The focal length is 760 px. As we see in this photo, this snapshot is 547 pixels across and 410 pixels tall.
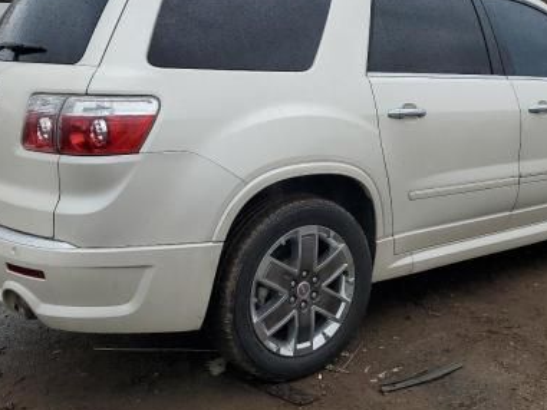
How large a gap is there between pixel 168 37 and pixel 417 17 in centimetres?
144

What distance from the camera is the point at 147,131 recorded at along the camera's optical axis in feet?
9.45

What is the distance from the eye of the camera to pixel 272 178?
314 cm

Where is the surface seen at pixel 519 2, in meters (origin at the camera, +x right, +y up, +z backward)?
(1.46, 1.21, -4.39)

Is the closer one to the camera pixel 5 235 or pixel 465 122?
pixel 5 235

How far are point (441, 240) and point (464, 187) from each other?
303 millimetres

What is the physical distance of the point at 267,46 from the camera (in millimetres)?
3260

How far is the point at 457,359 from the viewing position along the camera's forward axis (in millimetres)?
3609

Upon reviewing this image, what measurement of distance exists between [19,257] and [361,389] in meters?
1.52

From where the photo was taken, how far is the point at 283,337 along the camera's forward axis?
342cm

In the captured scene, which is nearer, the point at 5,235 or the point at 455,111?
the point at 5,235

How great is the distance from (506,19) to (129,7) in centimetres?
230

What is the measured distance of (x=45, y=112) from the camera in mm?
2931

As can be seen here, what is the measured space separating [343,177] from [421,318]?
1118 millimetres

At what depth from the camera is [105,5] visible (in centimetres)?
307

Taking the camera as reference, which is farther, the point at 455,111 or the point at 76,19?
the point at 455,111

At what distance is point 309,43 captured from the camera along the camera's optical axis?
3.38 meters

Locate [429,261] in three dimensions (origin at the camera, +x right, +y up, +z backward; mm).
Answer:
(808, -293, -3904)

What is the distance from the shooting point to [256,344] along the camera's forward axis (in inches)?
128

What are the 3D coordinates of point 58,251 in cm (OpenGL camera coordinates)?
(-78, -17, -288)

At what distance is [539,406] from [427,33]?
1.89m
